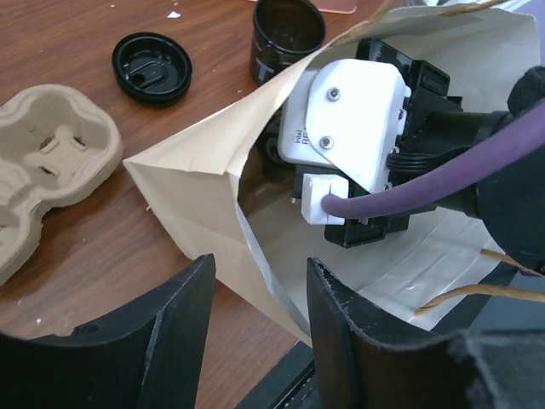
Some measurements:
Suppose a robot labels objects in order along a horizontal pass, and the black coffee cup at <288, 25> gets an earlier label than the black lid at <152, 66>. Did it start at the left or right?
right

Scanning the picture left to right like English text, which would you reach first, the black coffee cup at <288, 25> or the black lid at <152, 66>?
the black lid

